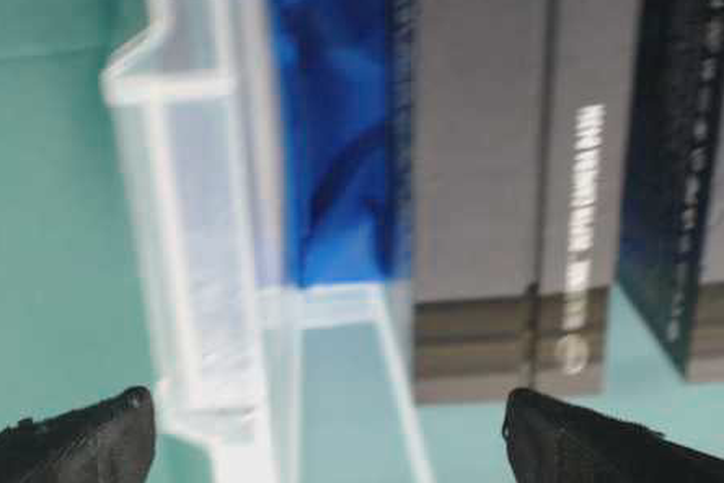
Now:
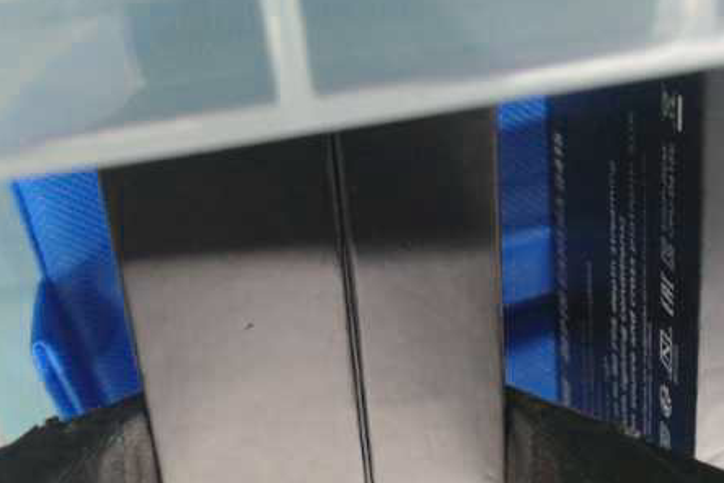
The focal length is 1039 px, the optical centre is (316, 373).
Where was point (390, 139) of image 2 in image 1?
out of view
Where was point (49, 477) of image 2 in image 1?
on the gripper
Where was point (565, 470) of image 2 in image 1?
on the gripper
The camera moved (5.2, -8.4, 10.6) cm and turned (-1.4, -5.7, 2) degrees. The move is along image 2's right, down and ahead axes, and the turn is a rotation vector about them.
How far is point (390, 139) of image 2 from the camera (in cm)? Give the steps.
Match in image 1: out of view, so can't triangulate
Depth: about 13.7 cm
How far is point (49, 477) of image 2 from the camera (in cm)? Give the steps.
Match in image 1: it moves with the camera, so can't triangulate
Depth: about 11.9 cm
